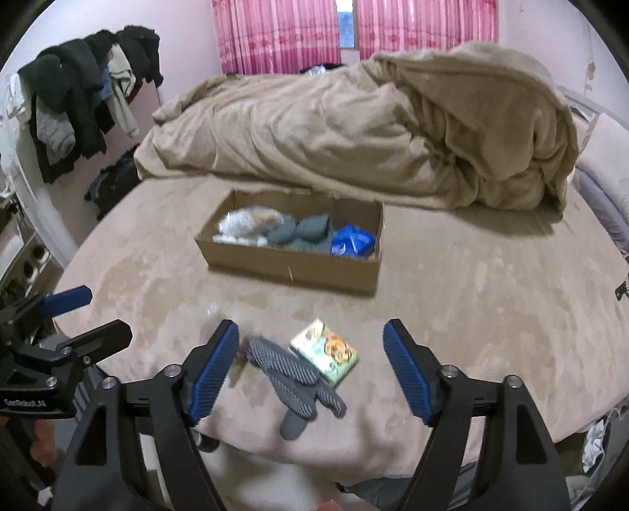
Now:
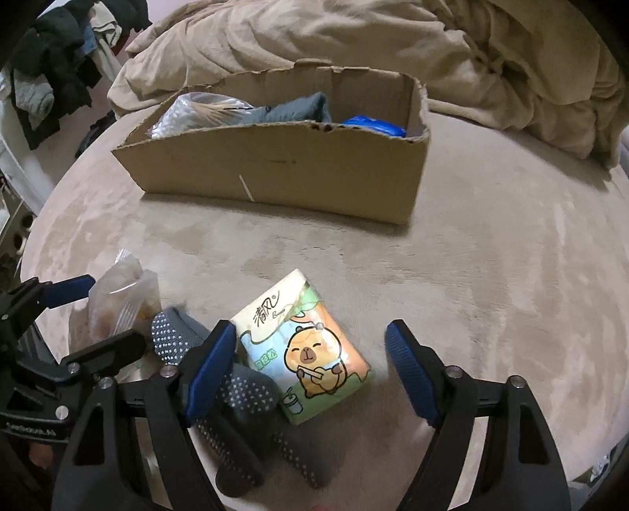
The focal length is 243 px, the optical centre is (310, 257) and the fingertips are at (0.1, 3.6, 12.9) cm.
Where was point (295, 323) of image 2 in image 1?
[325, 337]
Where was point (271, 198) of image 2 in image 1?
[303, 280]
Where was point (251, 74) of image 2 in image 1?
[283, 192]
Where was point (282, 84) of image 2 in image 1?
[303, 201]
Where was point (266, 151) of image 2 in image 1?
[307, 261]
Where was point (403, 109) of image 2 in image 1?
[376, 220]
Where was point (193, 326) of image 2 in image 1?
[272, 344]
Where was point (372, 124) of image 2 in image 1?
[356, 234]
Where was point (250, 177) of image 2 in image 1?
[294, 270]
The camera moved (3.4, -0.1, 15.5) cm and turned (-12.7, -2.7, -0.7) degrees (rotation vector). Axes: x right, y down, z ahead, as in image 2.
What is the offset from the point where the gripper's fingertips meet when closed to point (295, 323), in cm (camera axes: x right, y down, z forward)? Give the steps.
In image 1: (325, 337)
Lens distortion: too large to triangulate
Estimated depth: about 10.4 cm
Right of the camera = (x - centre x) * depth / focal length = (295 - 310) * 10.4 / 243 = -0.6 cm
Down from the camera = (y - centre y) * depth / focal length = (323 - 257) * 10.4 / 243 = 2.8 cm
Offset = (right, down, depth) - fingertips = (-0.6, 2.8, 10.4) - (0.1, 3.6, 12.9) = (-0.7, -0.8, -2.5) cm
Would the fingertips close on that exact spot? maybe
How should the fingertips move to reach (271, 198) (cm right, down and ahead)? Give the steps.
In image 1: (303, 280)
Lens distortion: small
With the camera's turn undone = (303, 280) rotated by (12.7, 2.7, 0.7) degrees = (315, 226)
Disparity in x = 315 - 271 = 44 px
Pixels from centre = 315 - 310 = 5 px
Depth = (focal length * move right - pixels from centre * move ahead) / disparity = (243 * 3.4 - 5 * 15.5) / 44 = (826.2 - 77.5) / 44 = 748.7 / 44 = 17.0 cm
Right of the camera: about -2.9 cm
Down from the camera: about -4.3 cm
Offset = (right, down, depth) - fingertips = (-2.9, -4.3, 17.0) - (0.1, 3.6, 12.9) = (-3.0, -7.9, 4.1) cm
Would the fingertips close on that exact spot? no
